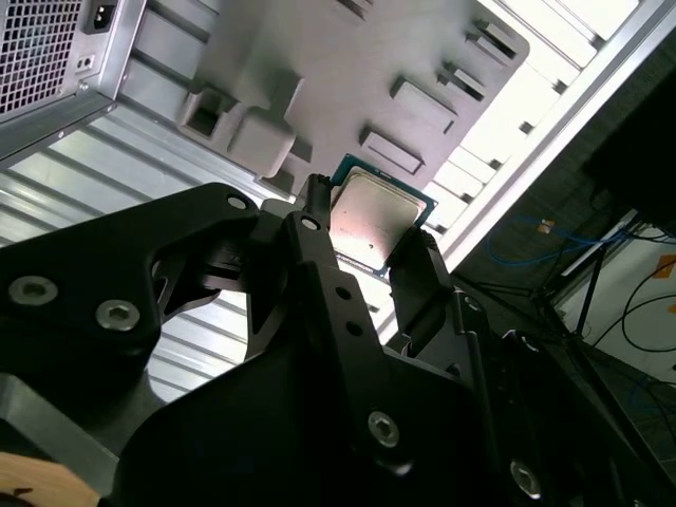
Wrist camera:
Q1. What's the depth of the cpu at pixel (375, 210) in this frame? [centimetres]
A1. 14.9 cm.

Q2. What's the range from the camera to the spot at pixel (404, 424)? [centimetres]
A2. 6.6 cm.

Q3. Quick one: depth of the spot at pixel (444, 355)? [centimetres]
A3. 10.5 cm.

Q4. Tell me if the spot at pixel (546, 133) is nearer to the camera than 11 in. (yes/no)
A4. No.

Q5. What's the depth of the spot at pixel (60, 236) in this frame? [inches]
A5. 2.9 in.

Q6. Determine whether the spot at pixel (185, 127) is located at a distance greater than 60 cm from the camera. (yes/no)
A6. No.

